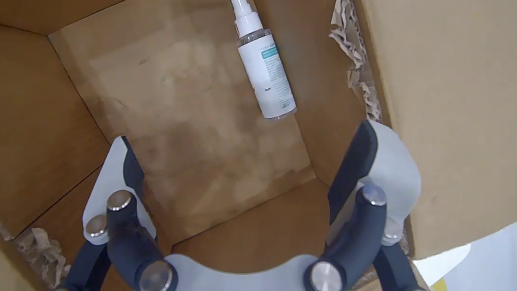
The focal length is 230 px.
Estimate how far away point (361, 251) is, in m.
0.062
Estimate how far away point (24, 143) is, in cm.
15.8
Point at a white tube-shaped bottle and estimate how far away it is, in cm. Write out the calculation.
Position in the image: (259, 55)
Opposite edges: (242, 60), (276, 47)
Apparent size = √((276 − 242)² + (60 − 47)²) = 36 px
Actual size ≈ 3.9 cm
Distance = focal length × actual size / apparent size = 230 × 3.9 / 36 = 24.9 cm
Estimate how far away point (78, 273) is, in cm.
7.2
